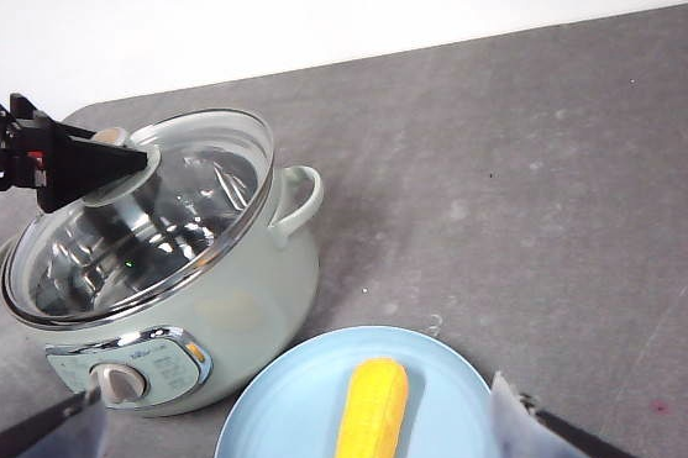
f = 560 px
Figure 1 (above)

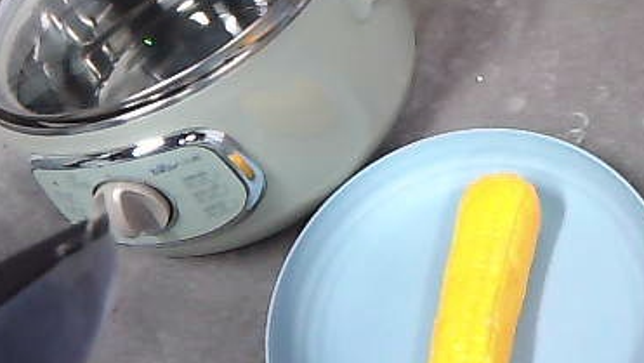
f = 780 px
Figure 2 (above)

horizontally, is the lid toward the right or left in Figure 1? left
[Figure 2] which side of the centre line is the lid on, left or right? left
